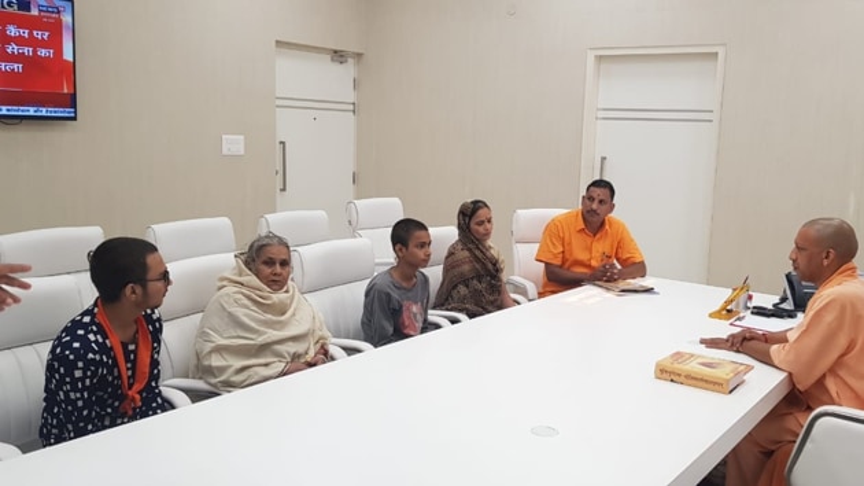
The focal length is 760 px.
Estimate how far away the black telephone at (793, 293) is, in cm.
339.6
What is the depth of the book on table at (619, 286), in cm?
376.2
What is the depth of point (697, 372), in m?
2.344
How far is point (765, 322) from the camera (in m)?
3.145
